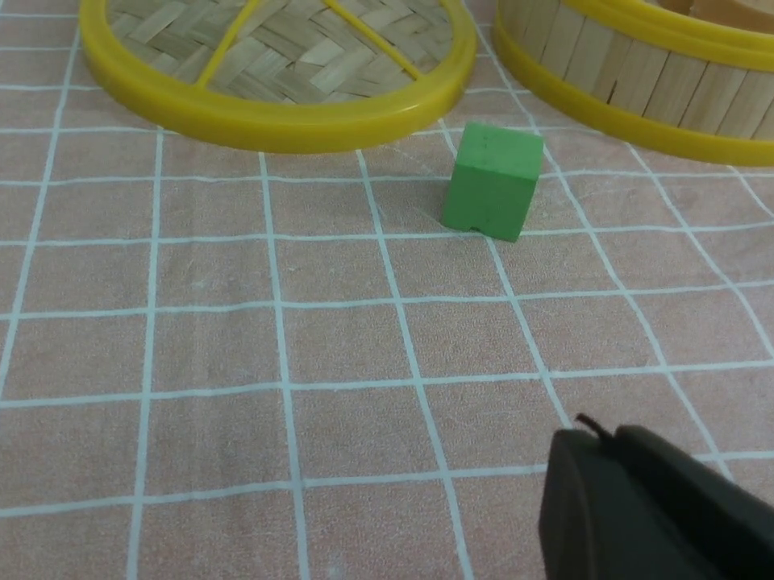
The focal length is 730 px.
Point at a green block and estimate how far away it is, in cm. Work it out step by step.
Location: (496, 174)
Endpoints: (482, 233), (505, 129)
Span in pixels = √((505 - 482)² + (233 - 129)²) = 107 px
True span ≈ 4.6 cm
Distance from the camera = focal length × true span / span in pixels = 730 × 4.6 / 107 = 31.4 cm
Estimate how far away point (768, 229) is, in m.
0.34
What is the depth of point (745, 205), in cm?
35.7
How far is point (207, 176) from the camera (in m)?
0.34
